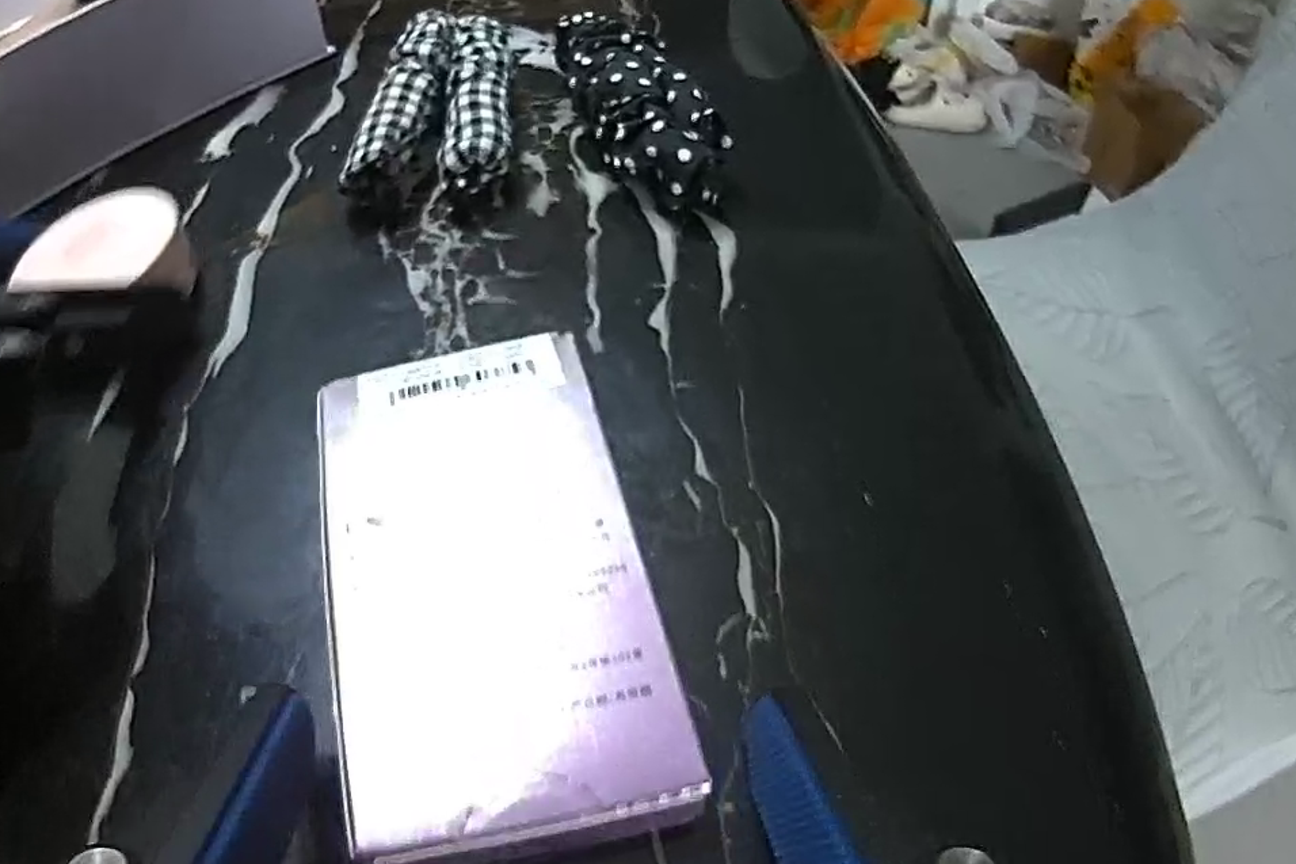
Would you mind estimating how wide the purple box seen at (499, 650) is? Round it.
5 centimeters

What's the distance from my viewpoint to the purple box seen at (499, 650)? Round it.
12 centimeters

